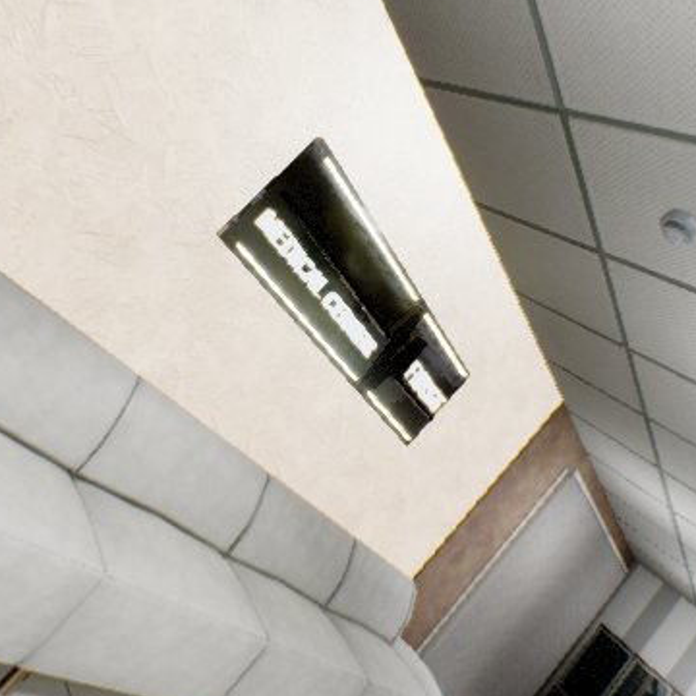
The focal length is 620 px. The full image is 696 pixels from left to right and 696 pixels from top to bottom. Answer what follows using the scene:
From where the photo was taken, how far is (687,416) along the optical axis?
4296mm

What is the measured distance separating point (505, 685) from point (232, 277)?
729cm

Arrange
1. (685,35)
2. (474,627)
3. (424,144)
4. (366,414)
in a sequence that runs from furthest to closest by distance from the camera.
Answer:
(474,627) → (366,414) → (424,144) → (685,35)

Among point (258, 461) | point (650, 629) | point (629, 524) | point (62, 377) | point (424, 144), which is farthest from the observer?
point (650, 629)

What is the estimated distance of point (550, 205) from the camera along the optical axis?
3.39 metres

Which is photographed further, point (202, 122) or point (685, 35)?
point (202, 122)

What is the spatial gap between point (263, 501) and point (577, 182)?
101 inches

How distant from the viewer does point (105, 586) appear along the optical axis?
2.53 meters

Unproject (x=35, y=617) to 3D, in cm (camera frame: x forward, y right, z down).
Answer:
(239, -114, 97)

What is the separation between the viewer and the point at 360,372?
4.14 meters

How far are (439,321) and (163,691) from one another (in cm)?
273

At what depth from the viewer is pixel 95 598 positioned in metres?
2.52

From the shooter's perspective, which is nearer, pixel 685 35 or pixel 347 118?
pixel 685 35

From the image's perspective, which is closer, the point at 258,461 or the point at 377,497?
the point at 258,461

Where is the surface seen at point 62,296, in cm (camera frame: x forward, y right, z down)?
(280, -129, -24)

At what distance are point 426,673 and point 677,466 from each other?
2747 millimetres

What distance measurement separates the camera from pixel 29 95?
7.64 ft

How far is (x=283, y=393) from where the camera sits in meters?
3.89

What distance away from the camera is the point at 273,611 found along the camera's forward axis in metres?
3.68

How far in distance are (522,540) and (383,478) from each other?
255cm

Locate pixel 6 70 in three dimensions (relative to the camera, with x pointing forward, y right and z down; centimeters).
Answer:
(224, -130, -106)

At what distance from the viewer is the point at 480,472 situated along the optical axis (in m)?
5.83

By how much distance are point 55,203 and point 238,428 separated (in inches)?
68.6
